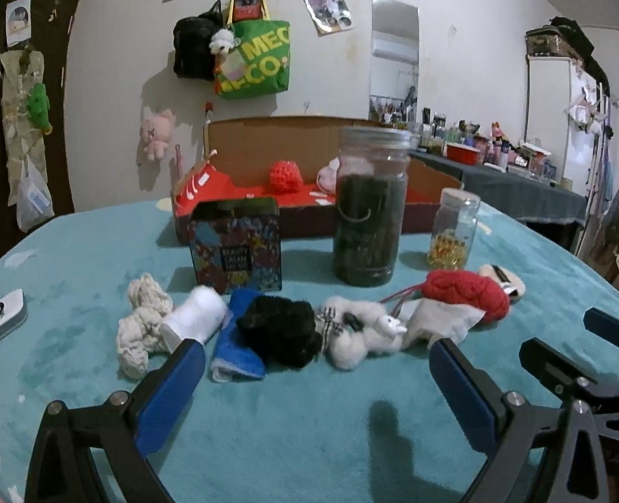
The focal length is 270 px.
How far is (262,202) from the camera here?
201mm

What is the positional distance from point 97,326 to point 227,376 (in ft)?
0.395

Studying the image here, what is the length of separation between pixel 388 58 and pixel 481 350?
1514 mm

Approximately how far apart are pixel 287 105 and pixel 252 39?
0.402 m

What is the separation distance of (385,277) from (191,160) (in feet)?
4.257

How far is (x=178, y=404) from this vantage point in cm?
7.8

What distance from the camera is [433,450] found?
9.2 centimetres

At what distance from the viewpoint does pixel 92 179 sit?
44.84 inches

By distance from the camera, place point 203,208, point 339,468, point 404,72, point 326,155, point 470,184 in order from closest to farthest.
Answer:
point 339,468
point 203,208
point 326,155
point 470,184
point 404,72

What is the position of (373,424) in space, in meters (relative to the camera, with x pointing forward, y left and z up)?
(0.110, -0.031, -0.083)

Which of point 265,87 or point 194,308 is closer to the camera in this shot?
point 194,308

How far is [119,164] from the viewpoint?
3.761 feet

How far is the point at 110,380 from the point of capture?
117 millimetres

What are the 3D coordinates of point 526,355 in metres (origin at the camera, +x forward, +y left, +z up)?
(0.102, -0.115, -0.054)

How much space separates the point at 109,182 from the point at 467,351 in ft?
5.420

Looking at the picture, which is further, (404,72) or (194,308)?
(404,72)

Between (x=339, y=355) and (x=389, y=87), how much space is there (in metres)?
1.488

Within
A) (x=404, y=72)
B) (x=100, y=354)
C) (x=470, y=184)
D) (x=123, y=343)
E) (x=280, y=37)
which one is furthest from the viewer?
(x=404, y=72)

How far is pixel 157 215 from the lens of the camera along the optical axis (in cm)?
38.4

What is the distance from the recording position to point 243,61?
91.1 cm

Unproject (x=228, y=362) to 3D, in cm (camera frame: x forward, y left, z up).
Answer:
(12.9, 4.2, -5.7)

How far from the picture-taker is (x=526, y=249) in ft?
0.988

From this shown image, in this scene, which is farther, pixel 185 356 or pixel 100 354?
pixel 100 354
